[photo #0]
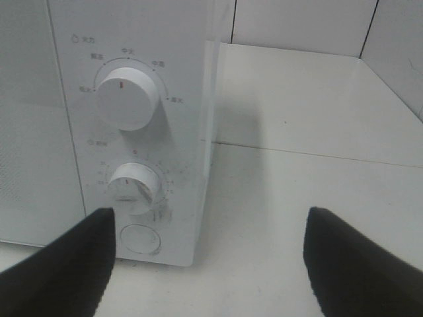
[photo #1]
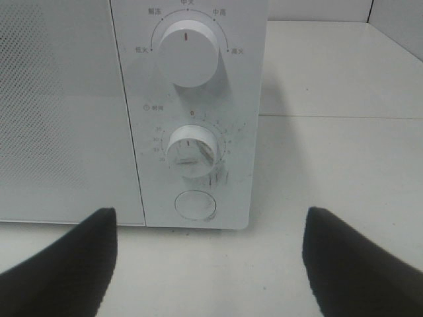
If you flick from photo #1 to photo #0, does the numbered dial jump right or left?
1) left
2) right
1
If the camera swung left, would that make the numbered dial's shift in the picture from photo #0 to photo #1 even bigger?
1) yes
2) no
1
